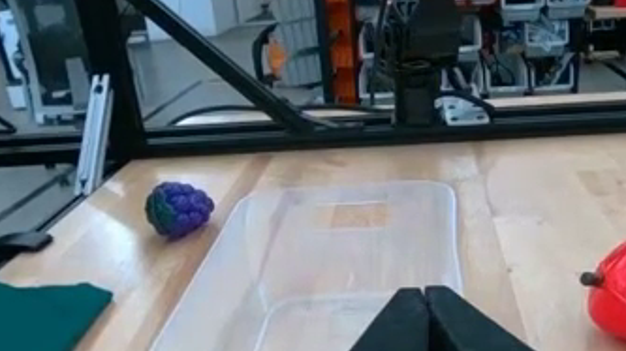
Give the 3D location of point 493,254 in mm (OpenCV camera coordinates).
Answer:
(140, 61, 460)

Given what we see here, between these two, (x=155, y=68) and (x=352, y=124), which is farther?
(x=155, y=68)

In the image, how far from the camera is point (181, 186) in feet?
1.78

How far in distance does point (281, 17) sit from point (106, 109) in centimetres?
206.9

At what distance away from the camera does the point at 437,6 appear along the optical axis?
0.64 metres

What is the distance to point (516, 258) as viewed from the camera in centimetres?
45.2

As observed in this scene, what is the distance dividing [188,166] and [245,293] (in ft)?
1.05

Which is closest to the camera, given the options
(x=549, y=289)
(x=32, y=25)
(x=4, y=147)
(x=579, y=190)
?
(x=549, y=289)

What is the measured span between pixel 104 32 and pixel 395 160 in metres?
0.36

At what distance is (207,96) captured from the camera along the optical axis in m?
3.40

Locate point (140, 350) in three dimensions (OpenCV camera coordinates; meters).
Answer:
(-0.113, 0.115, 0.402)

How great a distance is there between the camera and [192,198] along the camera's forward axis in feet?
1.76

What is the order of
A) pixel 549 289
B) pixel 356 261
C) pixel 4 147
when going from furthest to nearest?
pixel 4 147 > pixel 356 261 > pixel 549 289

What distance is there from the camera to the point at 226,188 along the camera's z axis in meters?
0.65

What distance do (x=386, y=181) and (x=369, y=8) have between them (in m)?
1.87

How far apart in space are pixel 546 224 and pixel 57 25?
317.3 cm

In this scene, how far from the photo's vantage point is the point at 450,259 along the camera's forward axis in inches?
15.88

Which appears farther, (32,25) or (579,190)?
(32,25)

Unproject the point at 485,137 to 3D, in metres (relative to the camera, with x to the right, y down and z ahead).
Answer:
(0.202, -0.043, 0.697)

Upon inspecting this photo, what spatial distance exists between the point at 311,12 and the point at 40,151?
6.386 ft

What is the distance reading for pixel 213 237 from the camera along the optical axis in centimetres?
54.2

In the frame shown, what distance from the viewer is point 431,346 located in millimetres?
83

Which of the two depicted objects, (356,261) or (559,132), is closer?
(356,261)
